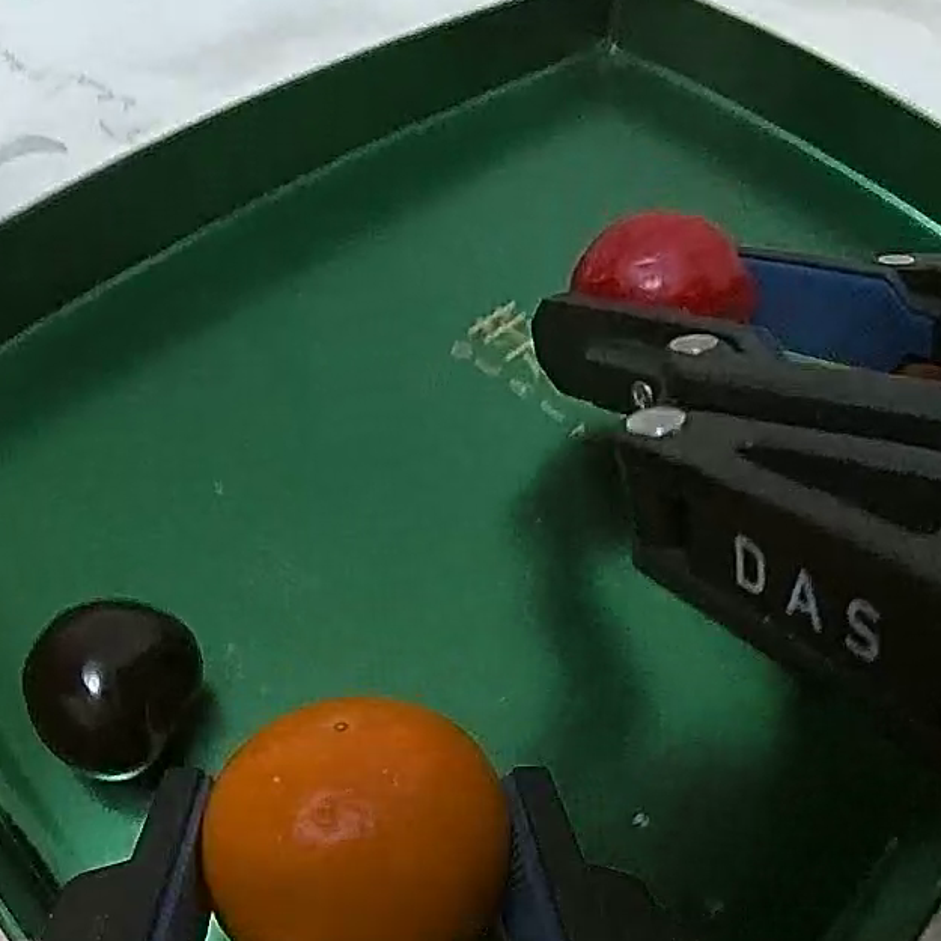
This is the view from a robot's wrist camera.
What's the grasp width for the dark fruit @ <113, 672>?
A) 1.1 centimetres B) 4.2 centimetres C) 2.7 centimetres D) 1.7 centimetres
C)
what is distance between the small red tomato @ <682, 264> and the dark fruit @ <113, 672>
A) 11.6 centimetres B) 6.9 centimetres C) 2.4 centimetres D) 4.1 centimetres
A)
